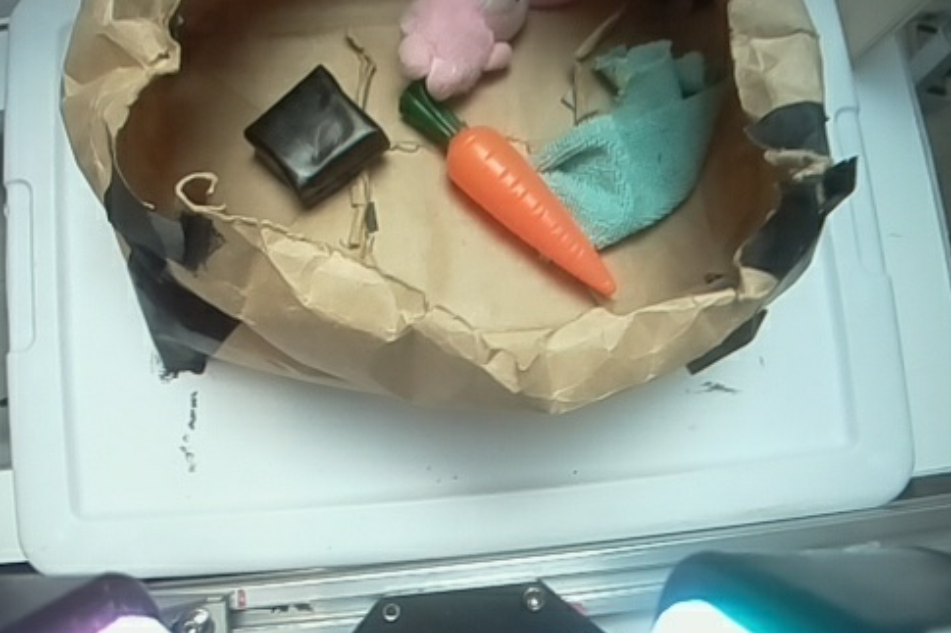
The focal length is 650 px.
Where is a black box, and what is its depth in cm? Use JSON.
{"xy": [316, 134], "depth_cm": 27.6}
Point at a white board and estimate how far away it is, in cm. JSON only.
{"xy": [446, 465], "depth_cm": 28.9}
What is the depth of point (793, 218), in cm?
17.9
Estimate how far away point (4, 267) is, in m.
0.335
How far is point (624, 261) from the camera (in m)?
0.292
